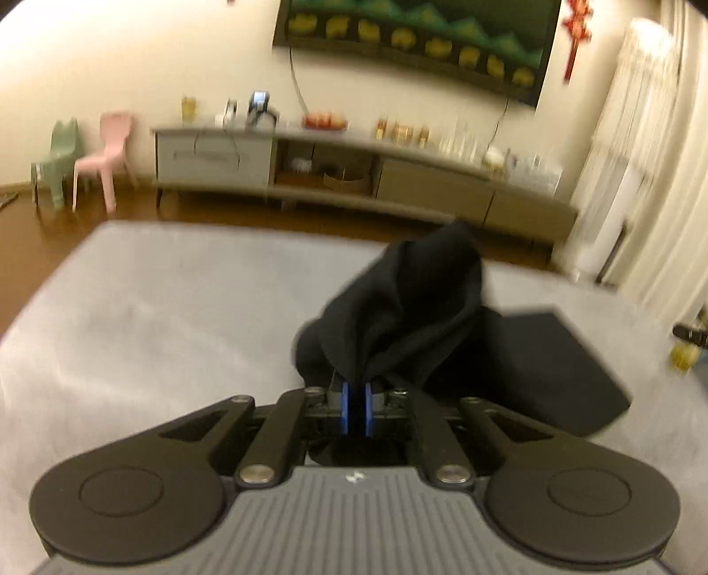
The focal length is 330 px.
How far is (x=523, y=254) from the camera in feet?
5.72

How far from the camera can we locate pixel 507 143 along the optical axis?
1.64m

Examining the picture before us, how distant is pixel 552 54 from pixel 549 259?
1.28m

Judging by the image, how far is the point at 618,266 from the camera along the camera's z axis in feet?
5.41

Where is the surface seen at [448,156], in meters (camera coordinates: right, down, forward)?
(0.448, -0.711, 1.480)

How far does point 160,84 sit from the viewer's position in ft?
4.33

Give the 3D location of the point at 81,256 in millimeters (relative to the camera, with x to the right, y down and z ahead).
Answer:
(-475, -77, 421)

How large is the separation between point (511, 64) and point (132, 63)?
6.915 feet

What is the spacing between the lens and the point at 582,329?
19.50 inches

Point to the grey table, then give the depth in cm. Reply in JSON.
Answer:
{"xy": [155, 310], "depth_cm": 37.1}

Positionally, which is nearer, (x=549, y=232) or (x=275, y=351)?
(x=275, y=351)

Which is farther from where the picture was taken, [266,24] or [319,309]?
[266,24]

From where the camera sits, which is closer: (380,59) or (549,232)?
(380,59)

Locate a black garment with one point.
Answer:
[412,305]

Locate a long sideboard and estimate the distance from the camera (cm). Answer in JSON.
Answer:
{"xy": [354, 177], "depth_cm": 160.2}

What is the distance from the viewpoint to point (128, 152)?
154.4 centimetres

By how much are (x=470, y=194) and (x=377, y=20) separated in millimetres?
995

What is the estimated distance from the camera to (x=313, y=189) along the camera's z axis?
4.873 feet

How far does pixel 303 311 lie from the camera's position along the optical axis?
1.374 ft

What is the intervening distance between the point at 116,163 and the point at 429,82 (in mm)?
1792
